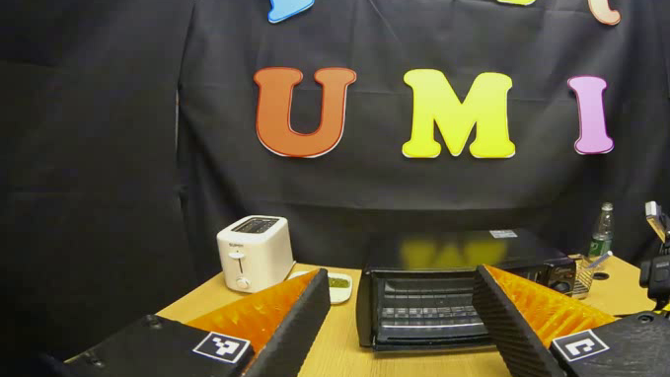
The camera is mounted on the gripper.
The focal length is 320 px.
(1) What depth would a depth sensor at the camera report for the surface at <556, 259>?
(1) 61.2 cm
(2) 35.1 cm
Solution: (2)
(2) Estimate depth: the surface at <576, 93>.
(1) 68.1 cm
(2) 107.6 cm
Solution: (1)
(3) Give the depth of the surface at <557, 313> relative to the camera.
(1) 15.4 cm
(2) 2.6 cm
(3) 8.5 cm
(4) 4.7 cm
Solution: (3)
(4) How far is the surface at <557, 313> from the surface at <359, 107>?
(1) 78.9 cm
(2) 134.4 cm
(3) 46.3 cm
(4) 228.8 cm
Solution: (1)
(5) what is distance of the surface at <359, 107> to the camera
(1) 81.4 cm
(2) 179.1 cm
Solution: (1)
